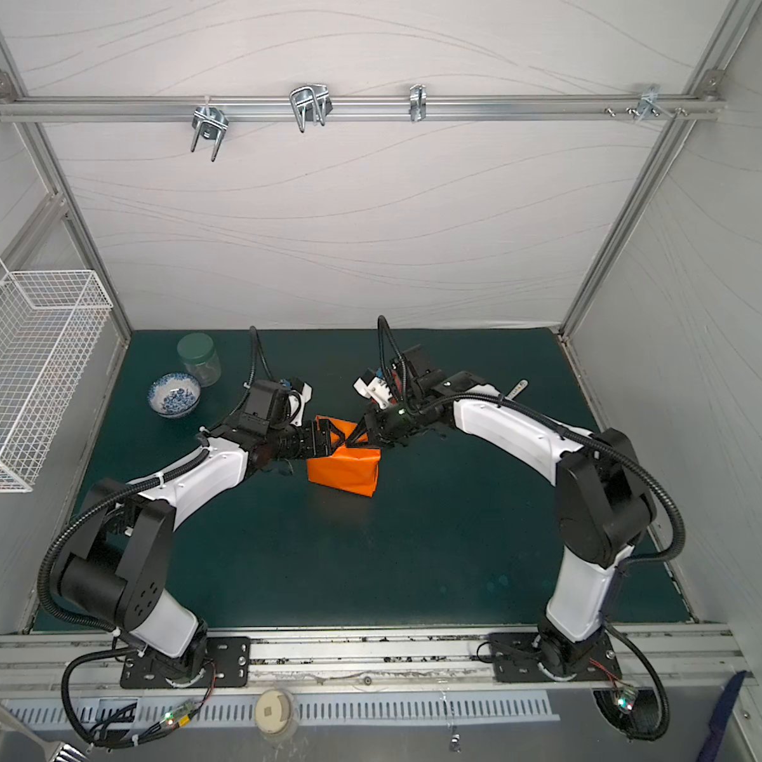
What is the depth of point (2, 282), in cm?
75.7
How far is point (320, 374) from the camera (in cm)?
84.6
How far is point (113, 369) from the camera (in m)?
1.21
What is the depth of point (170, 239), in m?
1.05
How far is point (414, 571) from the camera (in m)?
0.86
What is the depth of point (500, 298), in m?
1.22
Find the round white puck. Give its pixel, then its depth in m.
(273, 707), 0.620 m
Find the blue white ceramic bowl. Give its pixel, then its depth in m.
(174, 395), 1.094 m
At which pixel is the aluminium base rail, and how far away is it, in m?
(12, 661), 0.764 m
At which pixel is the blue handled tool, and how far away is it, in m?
(717, 724), 0.703 m
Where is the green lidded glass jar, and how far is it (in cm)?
(197, 352), 105.6 cm
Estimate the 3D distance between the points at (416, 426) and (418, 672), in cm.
39.2
